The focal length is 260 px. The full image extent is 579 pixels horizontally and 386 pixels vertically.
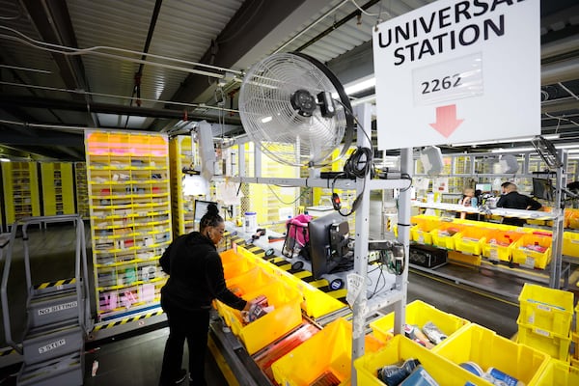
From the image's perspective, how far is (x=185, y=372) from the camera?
9.26ft

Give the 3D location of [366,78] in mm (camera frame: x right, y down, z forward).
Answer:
(860, -1282, 2941)

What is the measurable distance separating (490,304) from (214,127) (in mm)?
7110

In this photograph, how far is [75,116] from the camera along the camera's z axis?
23.5 feet

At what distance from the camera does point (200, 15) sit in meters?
2.46

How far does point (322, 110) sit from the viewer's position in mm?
1213

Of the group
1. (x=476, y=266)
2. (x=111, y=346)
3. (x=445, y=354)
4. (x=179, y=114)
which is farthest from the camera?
(x=476, y=266)

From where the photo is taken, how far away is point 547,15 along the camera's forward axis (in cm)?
242

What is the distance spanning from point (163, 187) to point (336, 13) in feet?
11.6

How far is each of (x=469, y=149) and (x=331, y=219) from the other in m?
12.9

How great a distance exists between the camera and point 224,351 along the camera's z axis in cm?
243

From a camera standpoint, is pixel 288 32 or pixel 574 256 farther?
pixel 574 256

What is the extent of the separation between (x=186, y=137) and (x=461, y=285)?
609 centimetres

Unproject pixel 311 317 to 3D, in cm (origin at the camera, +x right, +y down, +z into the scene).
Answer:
(19, 107, 227)

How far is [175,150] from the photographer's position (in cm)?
550

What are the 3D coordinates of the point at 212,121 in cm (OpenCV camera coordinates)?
(-155, -145, 529)

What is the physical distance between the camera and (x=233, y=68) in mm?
2818

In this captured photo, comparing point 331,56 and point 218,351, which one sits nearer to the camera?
point 218,351

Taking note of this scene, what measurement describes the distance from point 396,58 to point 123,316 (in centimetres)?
485

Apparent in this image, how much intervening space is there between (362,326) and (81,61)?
4.45 metres

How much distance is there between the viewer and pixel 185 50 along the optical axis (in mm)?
3129

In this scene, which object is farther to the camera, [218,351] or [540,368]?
[218,351]

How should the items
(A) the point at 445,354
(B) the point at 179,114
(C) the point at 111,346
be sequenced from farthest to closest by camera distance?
1. (B) the point at 179,114
2. (C) the point at 111,346
3. (A) the point at 445,354
